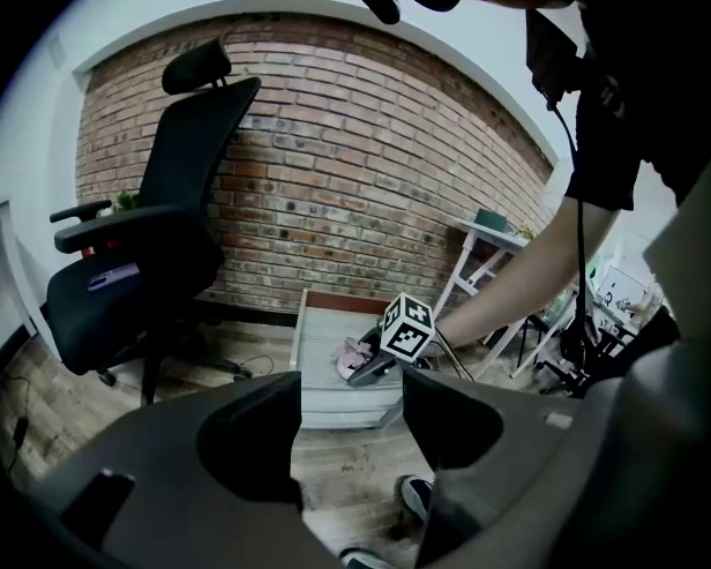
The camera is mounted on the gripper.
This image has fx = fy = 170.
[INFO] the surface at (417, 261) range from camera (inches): 35
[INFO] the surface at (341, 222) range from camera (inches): 28
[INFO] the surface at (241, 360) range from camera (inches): 26
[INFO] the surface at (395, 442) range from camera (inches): 21
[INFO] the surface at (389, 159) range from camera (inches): 25
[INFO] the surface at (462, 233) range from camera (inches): 34
